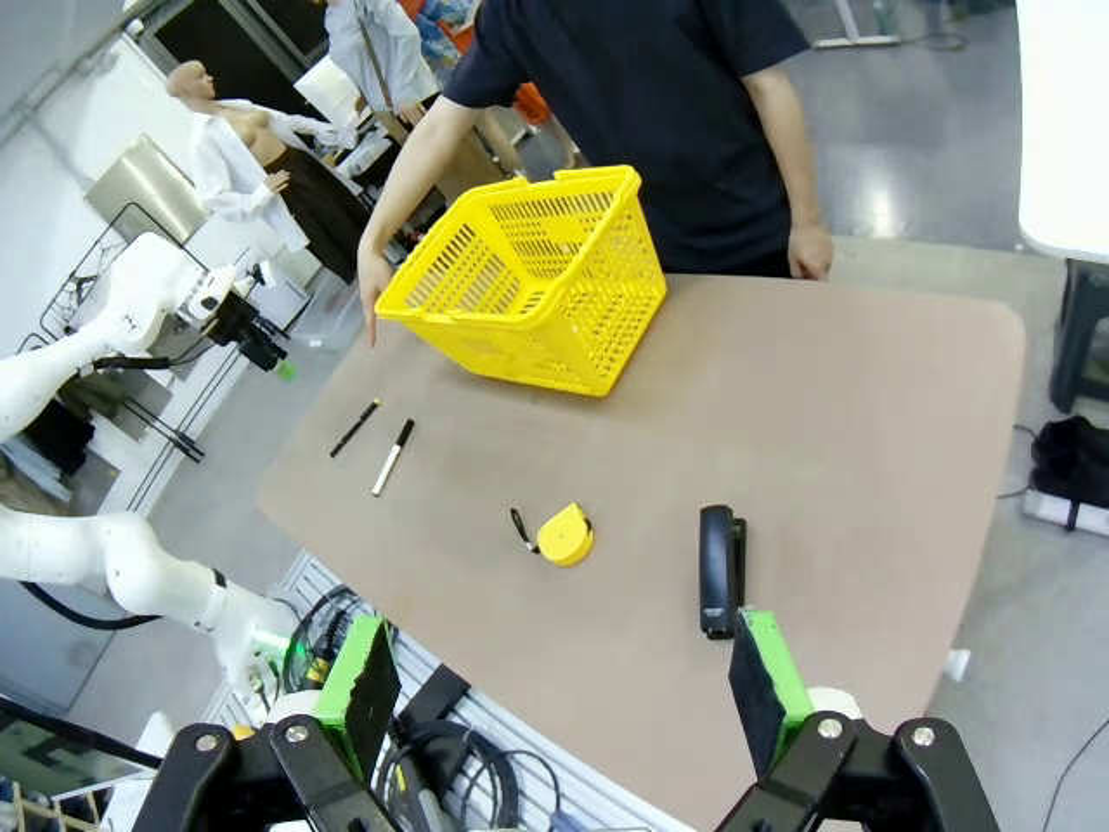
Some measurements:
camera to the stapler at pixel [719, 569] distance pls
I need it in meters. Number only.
0.526
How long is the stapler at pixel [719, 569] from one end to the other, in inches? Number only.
4.7
